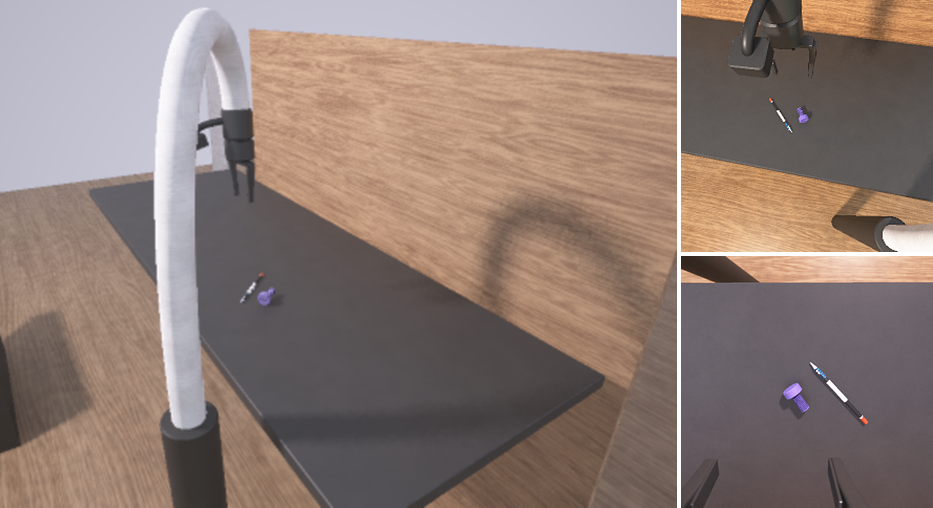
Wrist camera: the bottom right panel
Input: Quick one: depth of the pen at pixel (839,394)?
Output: That's 37.8 cm.
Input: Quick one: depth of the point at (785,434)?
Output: That's 40.9 cm.
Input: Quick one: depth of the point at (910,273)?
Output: That's 118.2 cm.
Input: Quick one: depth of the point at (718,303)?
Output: That's 34.8 cm.
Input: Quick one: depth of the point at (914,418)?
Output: That's 39.6 cm.
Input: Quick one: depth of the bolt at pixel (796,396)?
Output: That's 36.6 cm.
